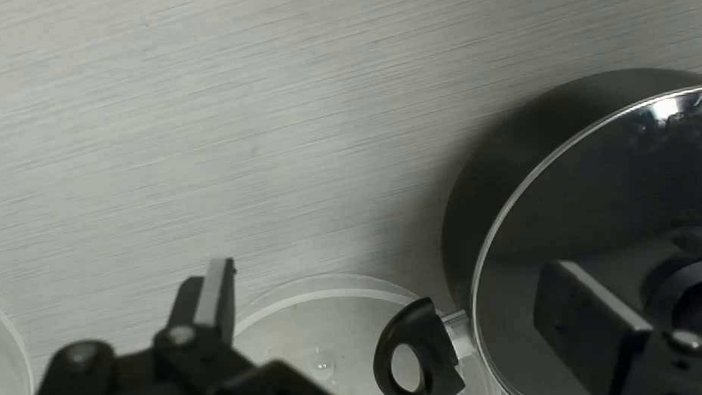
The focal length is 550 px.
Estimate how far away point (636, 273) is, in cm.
34.6
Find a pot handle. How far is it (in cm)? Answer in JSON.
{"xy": [414, 330], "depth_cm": 36.5}
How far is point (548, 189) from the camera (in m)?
0.328
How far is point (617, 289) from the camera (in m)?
0.350
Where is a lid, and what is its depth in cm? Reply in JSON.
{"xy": [635, 205], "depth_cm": 33.1}
